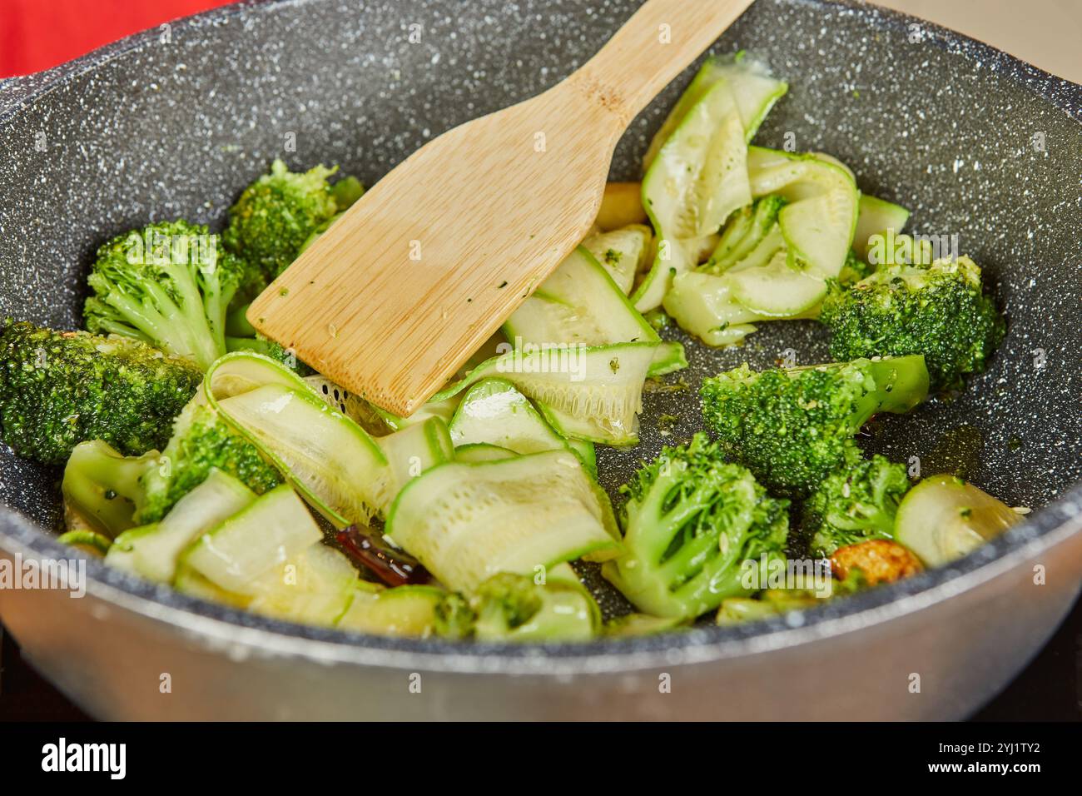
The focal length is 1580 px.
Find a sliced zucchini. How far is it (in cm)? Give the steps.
Pixel: (501, 518)
Edge pixels: (386, 529), (609, 507)
Size in the image = √((609 − 386)² + (529 − 507)²) = 224 px
Physical size ≈ 5.4 cm
Depth = focal length × physical size / size in the image = 1580 × 5.4 / 224 = 38.1 cm
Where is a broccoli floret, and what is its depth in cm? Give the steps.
Pixel: (805, 416)
Edge pixels: (718, 438), (926, 384)
Size in the image = √((926 − 718)² + (438 − 384)²) = 215 px
Physical size ≈ 5.7 cm
Depth = focal length × physical size / size in the image = 1580 × 5.7 / 215 = 41.9 cm
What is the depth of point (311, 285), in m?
0.45
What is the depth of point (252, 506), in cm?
37.1
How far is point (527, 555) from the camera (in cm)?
36.8
